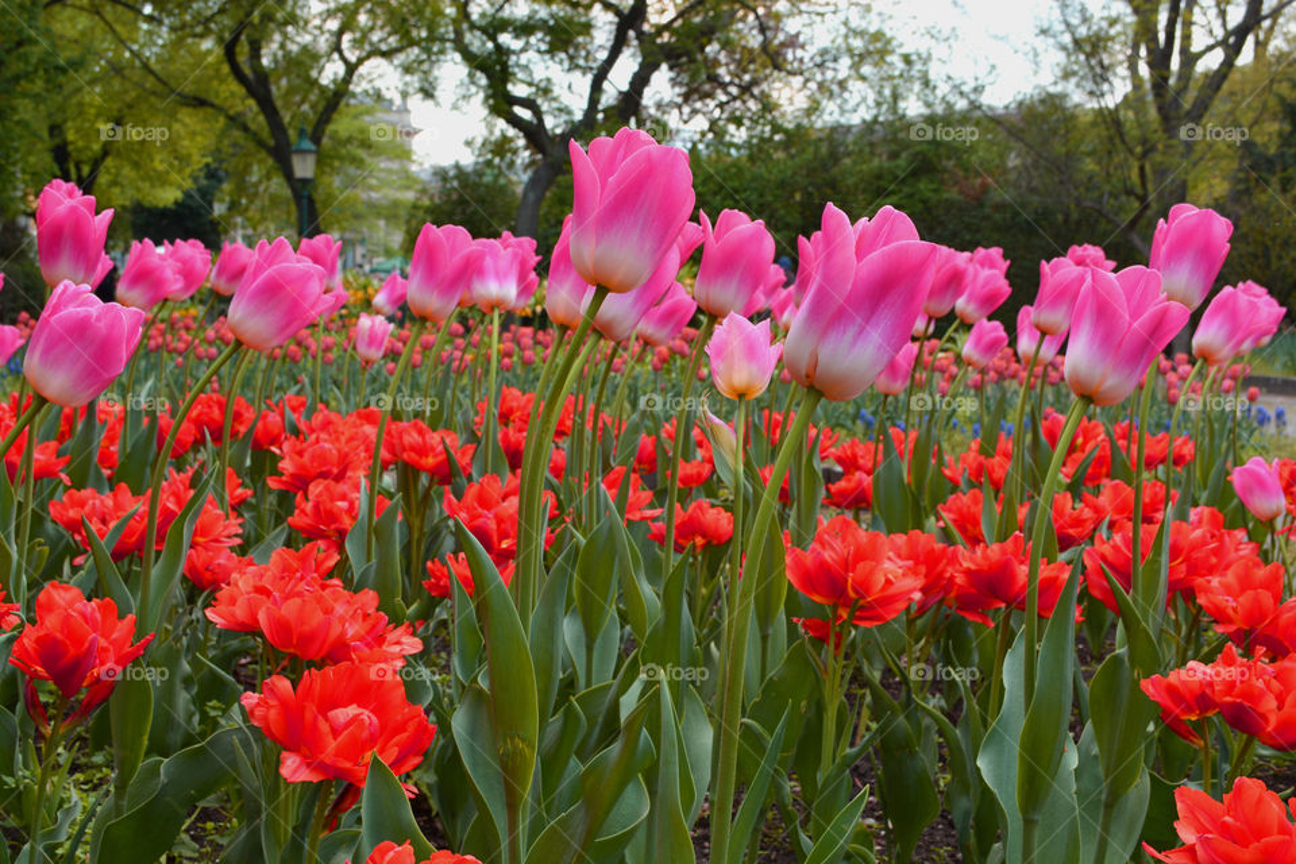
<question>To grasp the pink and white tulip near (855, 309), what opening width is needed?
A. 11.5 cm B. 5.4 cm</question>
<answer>B</answer>
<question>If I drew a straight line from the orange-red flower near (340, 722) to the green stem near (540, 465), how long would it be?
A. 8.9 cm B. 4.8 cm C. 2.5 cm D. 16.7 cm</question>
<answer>D</answer>
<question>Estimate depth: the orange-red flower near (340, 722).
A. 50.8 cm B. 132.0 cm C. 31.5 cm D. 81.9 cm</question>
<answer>D</answer>
